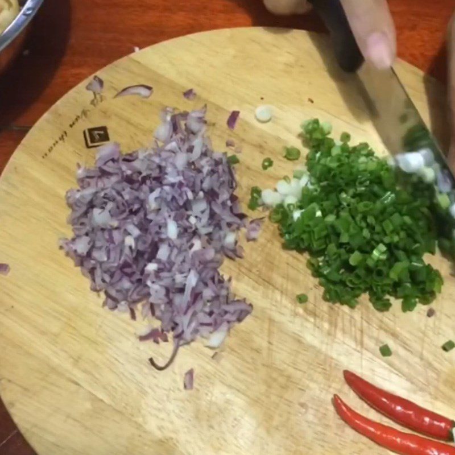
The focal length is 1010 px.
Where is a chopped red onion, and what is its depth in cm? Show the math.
Location: (161, 231)
Opposite edges: (163, 112), (183, 342)
Size in pixels = sqrt((183 - 163)^2 + (342 - 112)^2) = 231 px
True size ≈ 13.5 cm
Distance from the camera = focal length * true size / size in pixels = 1010 * 13.5 / 231 = 59.0 cm
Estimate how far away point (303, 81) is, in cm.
64.9
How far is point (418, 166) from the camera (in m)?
0.601
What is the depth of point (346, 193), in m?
0.593
